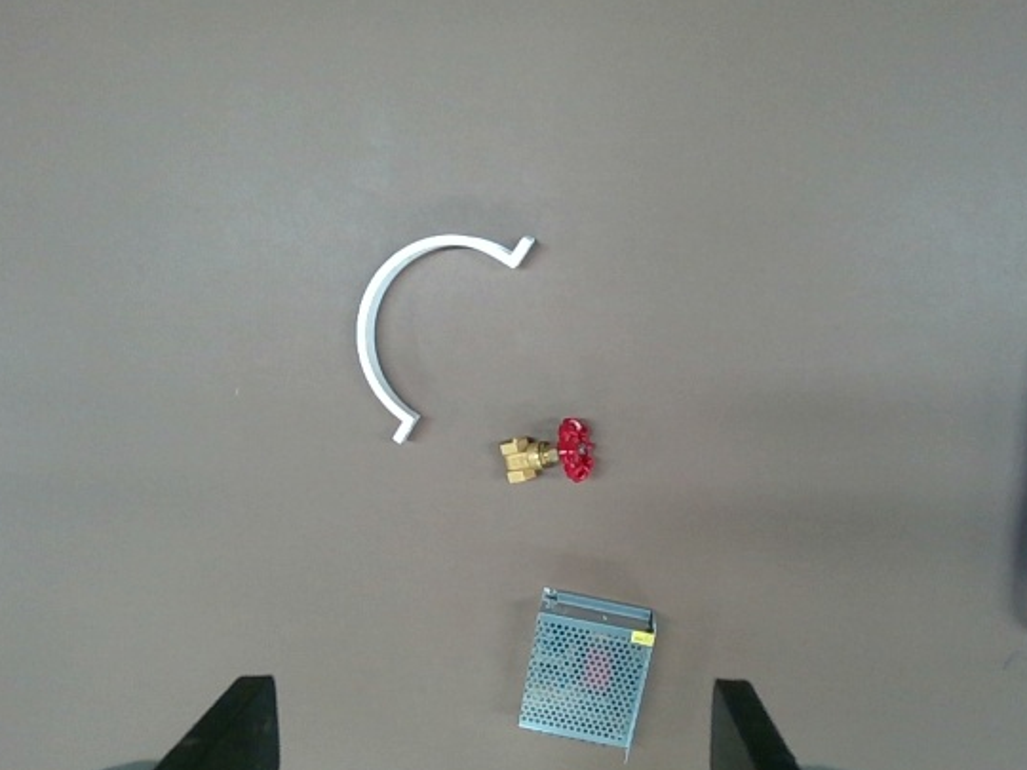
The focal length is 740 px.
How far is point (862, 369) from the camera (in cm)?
59.4
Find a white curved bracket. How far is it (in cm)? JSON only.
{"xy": [447, 242], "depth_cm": 58.8}
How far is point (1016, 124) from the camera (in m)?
0.550
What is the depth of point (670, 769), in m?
0.673
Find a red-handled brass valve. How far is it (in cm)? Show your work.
Location: (527, 457)
Endpoints: (501, 450), (592, 450)
Span in the image = 592 - 501 = 91 px
Real span ≈ 7.6 cm
Distance = focal length * real span / span in the image = 740 * 7.6 / 91 = 61.8 cm
